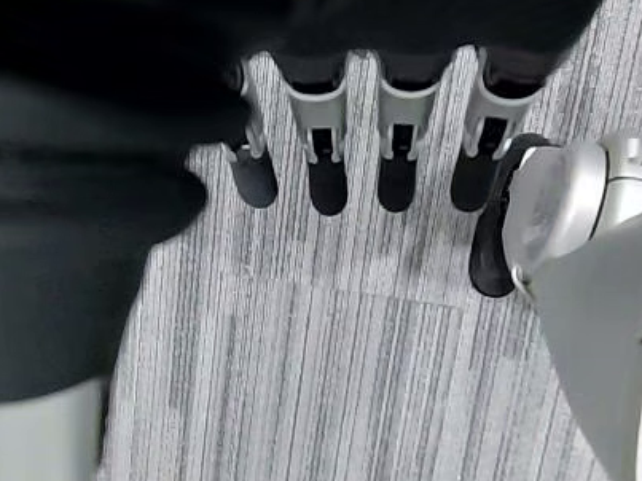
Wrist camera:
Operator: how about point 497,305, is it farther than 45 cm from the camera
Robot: yes
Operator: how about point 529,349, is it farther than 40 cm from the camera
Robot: yes
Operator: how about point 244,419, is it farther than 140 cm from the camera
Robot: no
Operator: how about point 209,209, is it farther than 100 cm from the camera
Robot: no
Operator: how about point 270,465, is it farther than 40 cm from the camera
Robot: yes
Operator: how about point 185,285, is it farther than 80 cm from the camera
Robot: no
